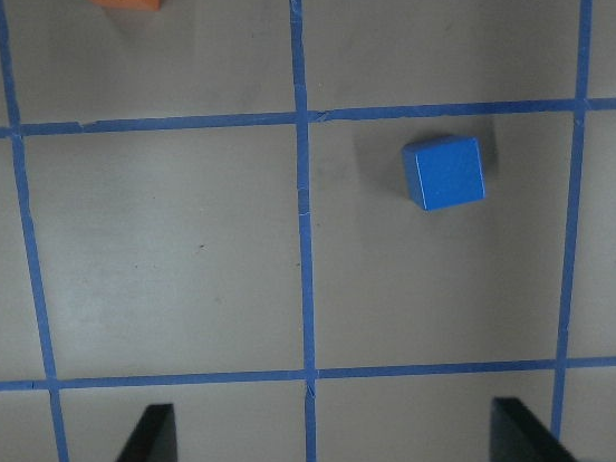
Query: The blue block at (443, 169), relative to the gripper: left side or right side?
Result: Looks like right.
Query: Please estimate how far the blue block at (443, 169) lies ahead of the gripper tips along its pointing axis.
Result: 25 centimetres ahead.
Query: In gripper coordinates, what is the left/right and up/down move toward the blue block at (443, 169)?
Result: You'd move 11 centimetres to the right and 7 centimetres up.
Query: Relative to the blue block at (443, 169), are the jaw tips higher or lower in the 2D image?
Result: The jaw tips are lower in the 2D image.
